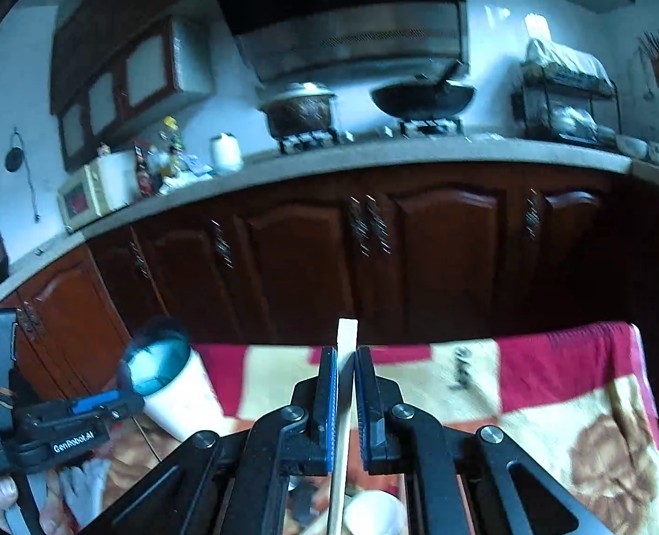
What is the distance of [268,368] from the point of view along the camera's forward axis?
37.8 cm

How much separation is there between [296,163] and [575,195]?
729 millimetres

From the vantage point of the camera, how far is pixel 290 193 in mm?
700

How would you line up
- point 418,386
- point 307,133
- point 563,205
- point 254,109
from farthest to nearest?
1. point 254,109
2. point 307,133
3. point 563,205
4. point 418,386

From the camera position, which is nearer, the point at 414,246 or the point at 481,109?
the point at 414,246

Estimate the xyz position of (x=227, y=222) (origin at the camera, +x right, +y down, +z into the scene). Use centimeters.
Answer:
(-28.9, -13.0, 77.0)

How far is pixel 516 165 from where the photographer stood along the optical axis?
21.50 inches

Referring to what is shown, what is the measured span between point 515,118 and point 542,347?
3.643 ft

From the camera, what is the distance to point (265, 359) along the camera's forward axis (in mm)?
386

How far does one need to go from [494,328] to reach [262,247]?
726 mm

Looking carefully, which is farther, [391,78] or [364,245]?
[391,78]

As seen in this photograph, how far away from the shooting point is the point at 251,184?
0.69 metres

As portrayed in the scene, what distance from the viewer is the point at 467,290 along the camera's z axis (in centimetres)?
72.0

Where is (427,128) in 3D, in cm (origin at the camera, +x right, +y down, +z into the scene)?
(30.4, -44.7, 79.5)

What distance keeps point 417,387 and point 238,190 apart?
0.64 m

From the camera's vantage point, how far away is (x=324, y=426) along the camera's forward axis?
0.07m

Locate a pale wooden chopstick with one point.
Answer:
(343,419)

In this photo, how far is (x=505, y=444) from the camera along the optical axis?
0.188ft
